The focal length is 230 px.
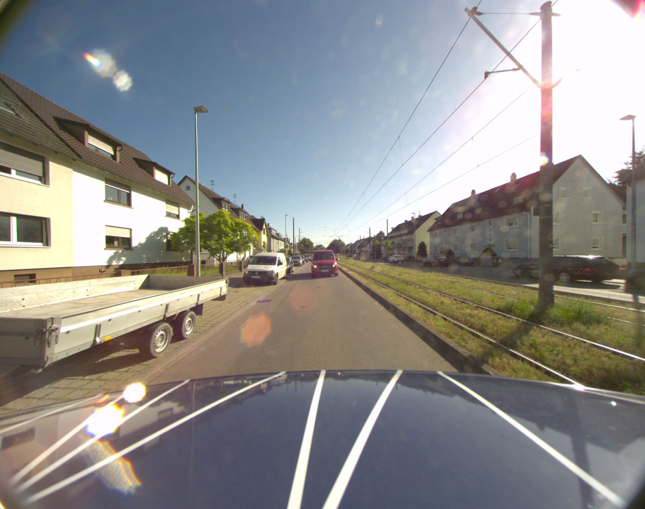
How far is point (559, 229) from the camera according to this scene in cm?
2437

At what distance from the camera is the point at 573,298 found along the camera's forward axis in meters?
7.67

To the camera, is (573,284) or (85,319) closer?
(85,319)

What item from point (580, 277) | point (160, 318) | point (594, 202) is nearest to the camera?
point (160, 318)

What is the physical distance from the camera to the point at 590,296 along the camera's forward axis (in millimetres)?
8800

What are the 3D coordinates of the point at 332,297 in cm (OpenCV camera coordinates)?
(35, 159, 888)

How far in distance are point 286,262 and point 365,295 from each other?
8.00 m

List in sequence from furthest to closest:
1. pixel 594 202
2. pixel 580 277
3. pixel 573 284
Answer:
1. pixel 594 202
2. pixel 573 284
3. pixel 580 277

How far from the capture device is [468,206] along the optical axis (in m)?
38.7

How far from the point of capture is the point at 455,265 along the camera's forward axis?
28.4 metres

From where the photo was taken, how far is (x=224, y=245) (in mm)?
17179

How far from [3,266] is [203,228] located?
919 cm

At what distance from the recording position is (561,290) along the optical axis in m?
10.1

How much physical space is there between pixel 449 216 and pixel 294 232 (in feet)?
104

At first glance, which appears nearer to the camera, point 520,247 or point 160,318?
point 160,318

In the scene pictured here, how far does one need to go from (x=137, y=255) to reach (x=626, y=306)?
74.4 feet

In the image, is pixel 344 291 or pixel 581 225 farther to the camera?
pixel 581 225

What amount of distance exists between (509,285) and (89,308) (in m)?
15.8

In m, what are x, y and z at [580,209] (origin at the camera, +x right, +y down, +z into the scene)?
(27.63, -5.10, 24.38)

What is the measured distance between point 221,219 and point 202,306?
46.7ft

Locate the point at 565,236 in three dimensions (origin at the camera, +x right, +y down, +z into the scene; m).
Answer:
(26.05, -2.22, 24.40)

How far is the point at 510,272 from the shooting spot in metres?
18.5

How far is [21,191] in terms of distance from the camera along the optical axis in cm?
920
